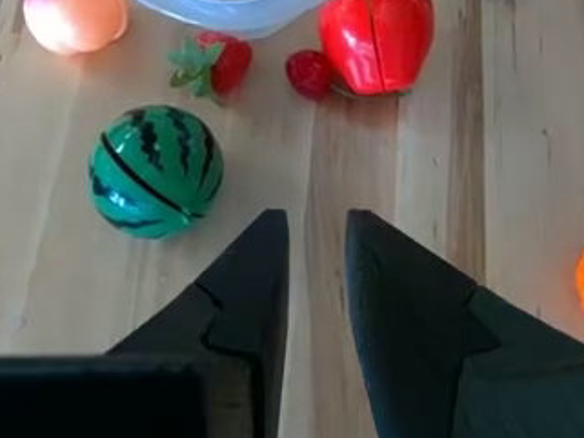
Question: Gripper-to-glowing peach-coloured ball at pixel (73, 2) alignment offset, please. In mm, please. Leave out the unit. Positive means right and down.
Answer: -116, -17

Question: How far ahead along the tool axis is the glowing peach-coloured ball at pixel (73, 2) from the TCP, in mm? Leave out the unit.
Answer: 217

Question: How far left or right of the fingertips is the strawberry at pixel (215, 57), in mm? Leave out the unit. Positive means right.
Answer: -41

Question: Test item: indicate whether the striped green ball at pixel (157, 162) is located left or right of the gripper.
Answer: left

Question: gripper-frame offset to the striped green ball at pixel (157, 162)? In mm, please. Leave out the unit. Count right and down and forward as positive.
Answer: -60, 40, 135

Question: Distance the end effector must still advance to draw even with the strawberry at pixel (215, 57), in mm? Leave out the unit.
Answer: 202

